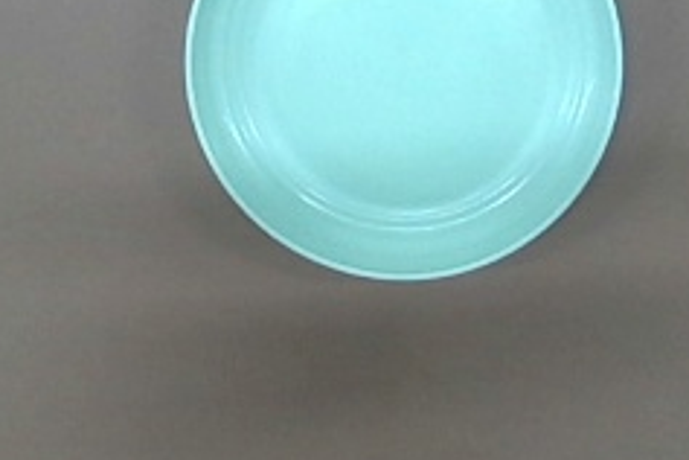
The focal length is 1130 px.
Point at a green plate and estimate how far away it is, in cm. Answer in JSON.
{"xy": [402, 36], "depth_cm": 52.7}
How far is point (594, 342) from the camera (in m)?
0.549
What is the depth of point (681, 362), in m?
0.549
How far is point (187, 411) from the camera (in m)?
0.559
